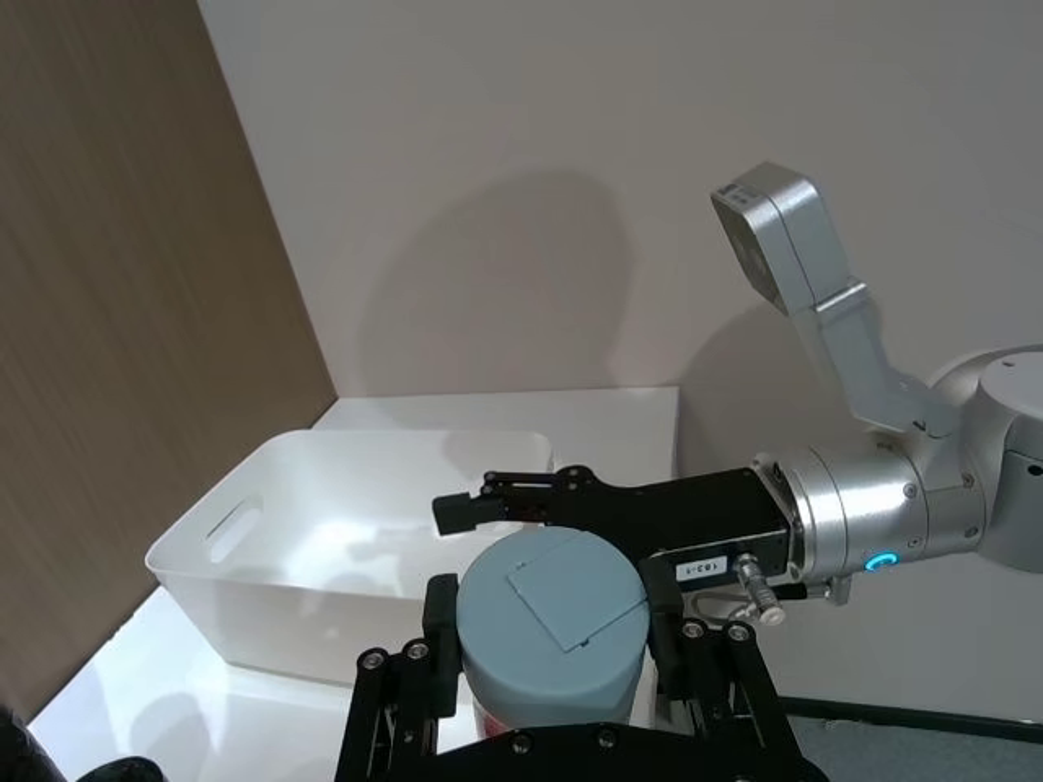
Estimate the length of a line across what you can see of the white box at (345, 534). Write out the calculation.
True span: about 26.8 cm
Edges: (217, 648), (461, 432)
Span in pixels = sqrt((461 - 217)^2 + (648 - 432)^2) = 326 px
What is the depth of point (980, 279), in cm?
65.7
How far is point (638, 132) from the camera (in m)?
0.656
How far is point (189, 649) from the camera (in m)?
0.565
